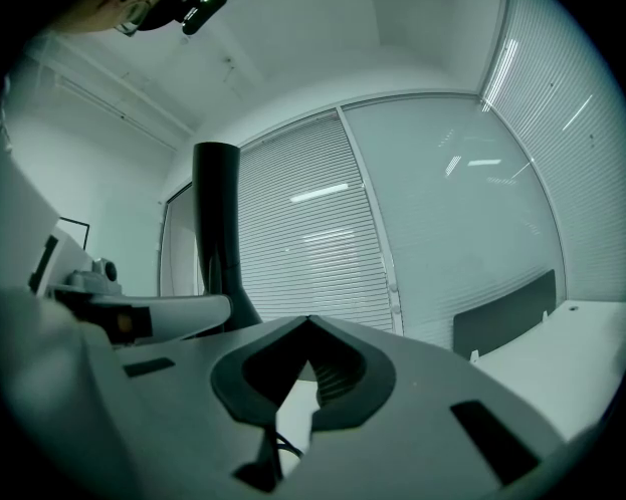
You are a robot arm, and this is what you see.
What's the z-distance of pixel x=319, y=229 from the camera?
74.5 centimeters or so.
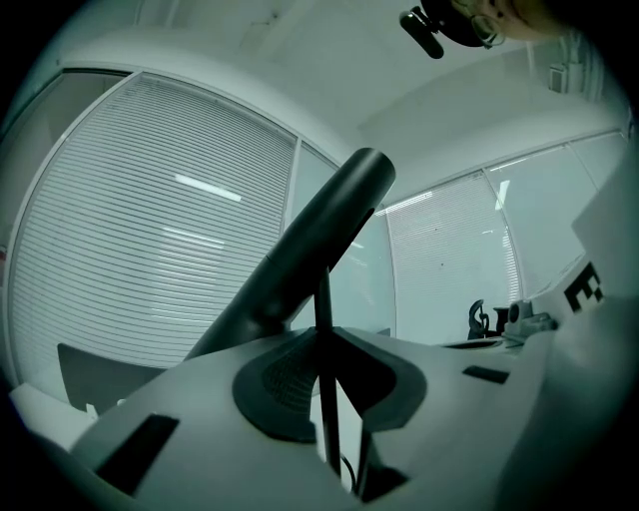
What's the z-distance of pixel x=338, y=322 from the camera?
83.9 centimeters or so.
